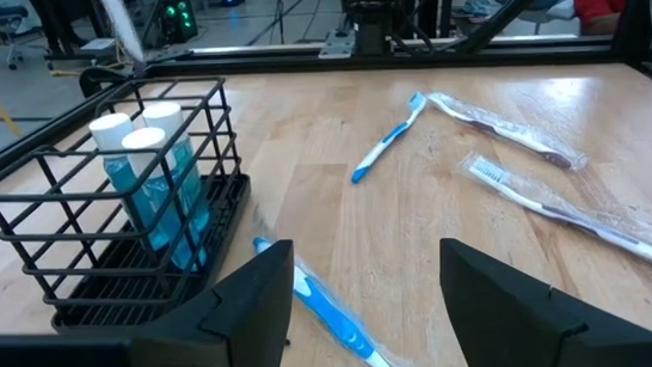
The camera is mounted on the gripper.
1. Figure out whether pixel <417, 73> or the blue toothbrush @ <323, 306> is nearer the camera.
the blue toothbrush @ <323, 306>
